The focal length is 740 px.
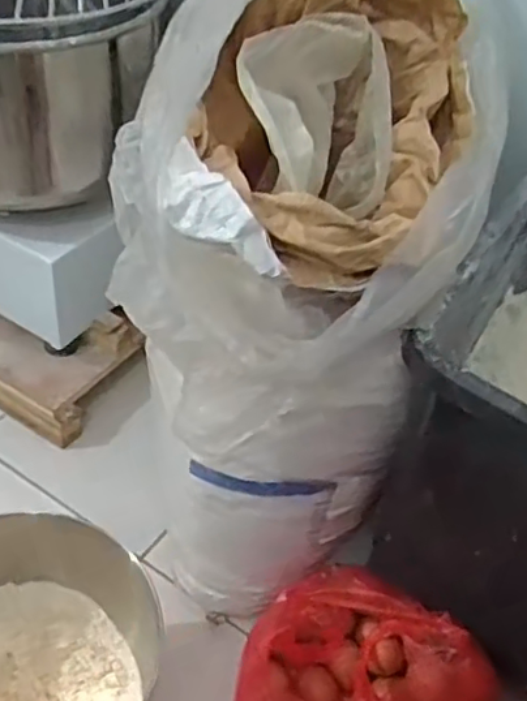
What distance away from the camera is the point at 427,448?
693mm

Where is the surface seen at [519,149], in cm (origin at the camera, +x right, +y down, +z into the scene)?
(39.4, -31.0, 119.4)

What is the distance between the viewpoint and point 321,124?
2.253ft

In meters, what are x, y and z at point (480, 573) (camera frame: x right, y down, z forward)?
(0.211, 0.219, 0.728)

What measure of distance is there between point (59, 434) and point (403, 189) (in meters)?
0.579

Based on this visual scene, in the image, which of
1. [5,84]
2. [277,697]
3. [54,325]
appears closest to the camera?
[277,697]

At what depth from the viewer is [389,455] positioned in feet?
2.399

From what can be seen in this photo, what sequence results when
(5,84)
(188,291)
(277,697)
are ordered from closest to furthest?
1. (188,291)
2. (277,697)
3. (5,84)

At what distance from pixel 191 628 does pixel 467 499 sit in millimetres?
335

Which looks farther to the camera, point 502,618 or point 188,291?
point 502,618

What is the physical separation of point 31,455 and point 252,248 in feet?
2.020

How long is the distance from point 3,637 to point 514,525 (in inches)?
19.10

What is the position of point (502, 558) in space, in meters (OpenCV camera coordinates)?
(0.220, 0.193, 0.691)

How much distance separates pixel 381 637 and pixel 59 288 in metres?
0.562

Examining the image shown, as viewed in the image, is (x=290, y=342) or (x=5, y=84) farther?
(x=5, y=84)

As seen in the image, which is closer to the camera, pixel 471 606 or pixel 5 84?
pixel 471 606

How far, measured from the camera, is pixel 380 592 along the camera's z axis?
0.779 m

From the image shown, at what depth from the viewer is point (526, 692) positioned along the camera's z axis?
0.772m

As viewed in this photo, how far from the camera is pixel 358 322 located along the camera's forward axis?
542 mm

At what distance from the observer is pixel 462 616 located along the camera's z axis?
30.92 inches

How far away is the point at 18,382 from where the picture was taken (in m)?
1.001

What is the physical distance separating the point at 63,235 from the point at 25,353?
7.31 inches

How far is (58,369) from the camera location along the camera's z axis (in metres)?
1.020
